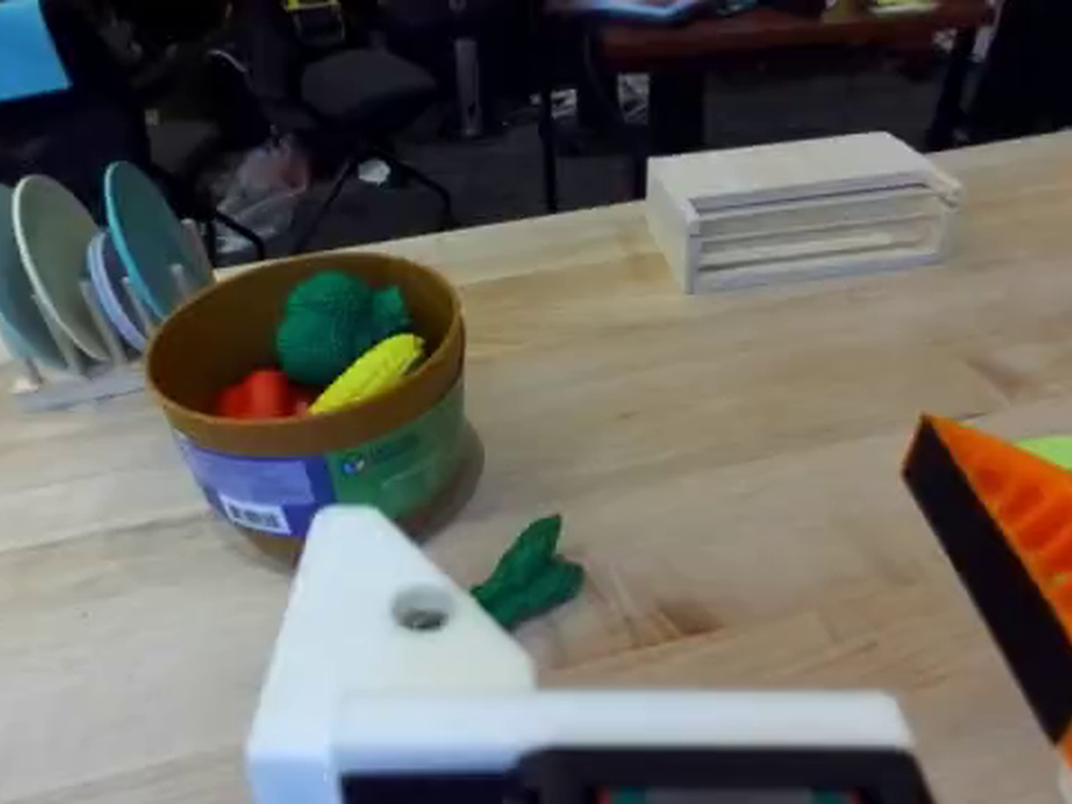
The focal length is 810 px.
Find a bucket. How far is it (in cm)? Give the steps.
Location: (383, 454)
Edge pixels: (174, 428), (460, 379)
Apparent size = √((460 - 174)² + (428 - 379)²) = 290 px
Real size ≈ 11.7 cm
Distance = focal length × real size / apparent size = 810 × 11.7 / 290 = 32.7 cm
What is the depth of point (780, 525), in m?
0.382
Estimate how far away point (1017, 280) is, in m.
0.534
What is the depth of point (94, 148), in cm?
176.3
